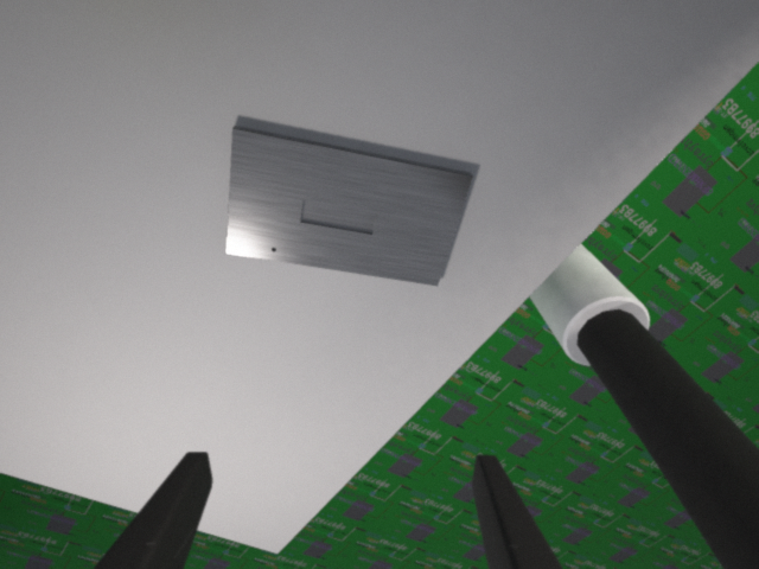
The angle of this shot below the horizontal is 59°.
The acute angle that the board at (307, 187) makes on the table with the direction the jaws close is 11°.
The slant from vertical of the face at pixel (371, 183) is 90°.
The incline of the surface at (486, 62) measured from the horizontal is 0°.
